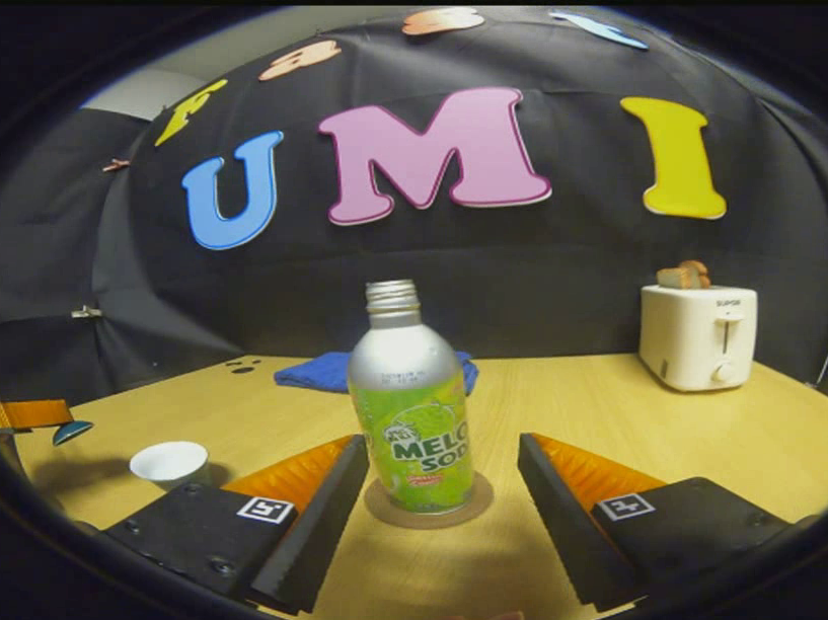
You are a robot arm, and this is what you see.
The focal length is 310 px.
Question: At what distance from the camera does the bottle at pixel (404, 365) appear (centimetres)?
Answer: Approximately 14.9 centimetres

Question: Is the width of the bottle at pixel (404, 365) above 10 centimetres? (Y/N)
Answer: N

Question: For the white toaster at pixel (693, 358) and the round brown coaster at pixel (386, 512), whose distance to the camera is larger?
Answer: The white toaster

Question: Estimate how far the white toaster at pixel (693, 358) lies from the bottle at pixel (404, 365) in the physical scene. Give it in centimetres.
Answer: Approximately 37.4 centimetres

